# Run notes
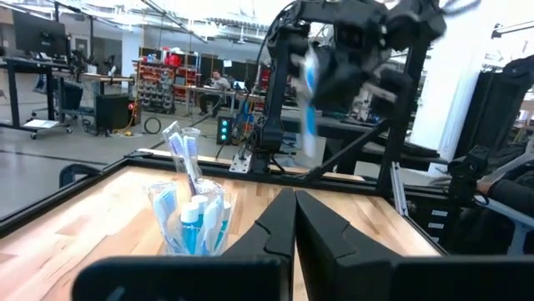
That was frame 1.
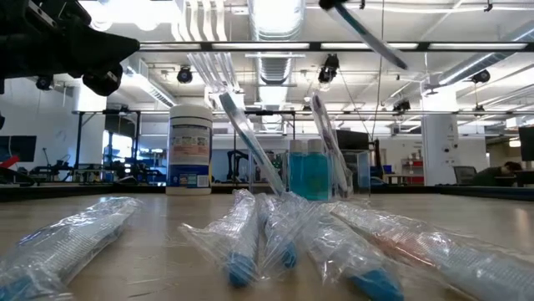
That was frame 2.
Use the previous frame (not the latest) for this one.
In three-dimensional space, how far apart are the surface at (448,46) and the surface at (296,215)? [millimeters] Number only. 4248
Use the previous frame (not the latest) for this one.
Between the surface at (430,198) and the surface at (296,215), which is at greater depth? surface at (430,198)
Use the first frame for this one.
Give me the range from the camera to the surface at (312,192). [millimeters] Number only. 763
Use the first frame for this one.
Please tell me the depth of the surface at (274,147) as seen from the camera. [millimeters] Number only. 753
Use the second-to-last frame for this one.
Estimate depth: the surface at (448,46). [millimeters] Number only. 3396
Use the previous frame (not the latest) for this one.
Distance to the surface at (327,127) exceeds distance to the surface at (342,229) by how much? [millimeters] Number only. 1062
